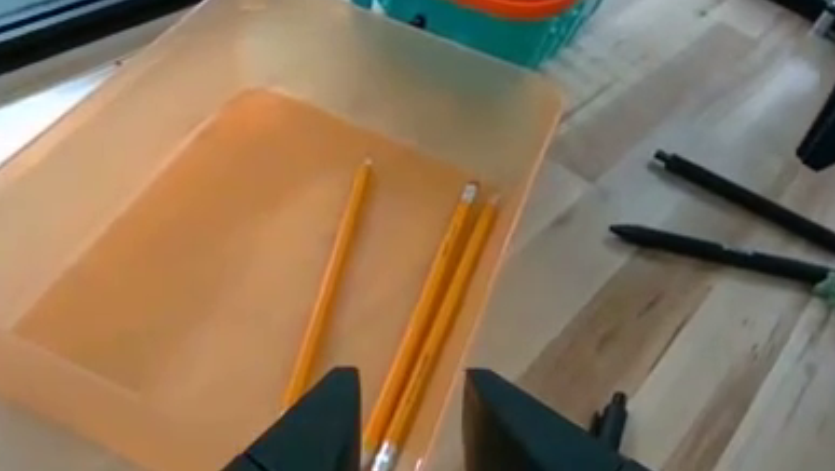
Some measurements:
> What distance along the pointing axis separates the jaws from the orange tray near (52, 234), in inches?
7.5 in.
> how far left or right do the fingers have to go to be in line with the orange tray near (52, 234)
I need it in inches.
Left: 5.6 in.
